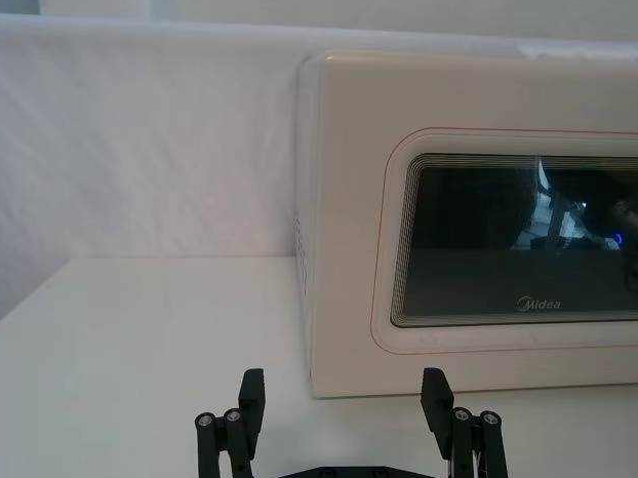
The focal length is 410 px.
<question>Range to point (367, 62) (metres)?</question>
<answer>0.215</answer>
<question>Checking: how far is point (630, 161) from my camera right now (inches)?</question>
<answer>10.1</answer>
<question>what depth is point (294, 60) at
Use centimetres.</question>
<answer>48.9</answer>
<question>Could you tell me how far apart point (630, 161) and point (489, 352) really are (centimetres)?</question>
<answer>15.9</answer>
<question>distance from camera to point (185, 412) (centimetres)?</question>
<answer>30.9</answer>
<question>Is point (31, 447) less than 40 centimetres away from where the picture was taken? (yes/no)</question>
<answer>Yes</answer>
